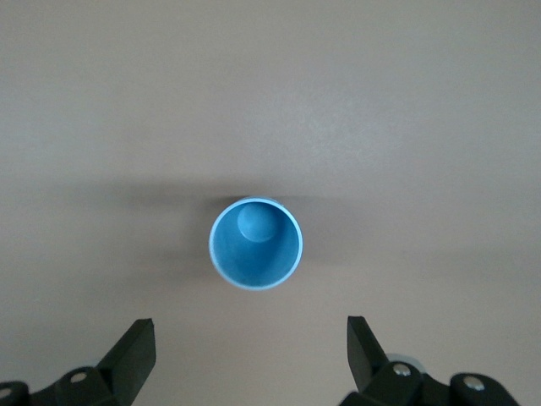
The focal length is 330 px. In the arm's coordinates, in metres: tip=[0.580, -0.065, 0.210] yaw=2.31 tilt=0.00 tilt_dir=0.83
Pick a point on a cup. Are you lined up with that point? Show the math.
Cup: at (255, 244)
Going straight down, the gripper lands at: (261, 234)
Error right in the picture ≈ -0.007 m
Error up in the picture ≈ -0.010 m
Picture right, in the arm's axes = (cos(yaw), sin(yaw)) = (cos(2.31), sin(2.31)) = (-0.674, 0.739)
Picture up, in the arm's axes = (-sin(yaw), cos(yaw)) = (-0.739, -0.674)
Move = error right × picture right + error up × picture up = -0.007 × (-0.674, 0.739) + (-0.010) × (-0.739, -0.674) = (0.012, 0.002) m
Goal = tip + move = (0.580, -0.065) + (0.012, 0.002) = (0.592, -0.063) m
Length of the move = √(0.012² + 0.002²) = 0.012 m
Lined up (within 0.02 m)? 0.012 < 0.02, so yes
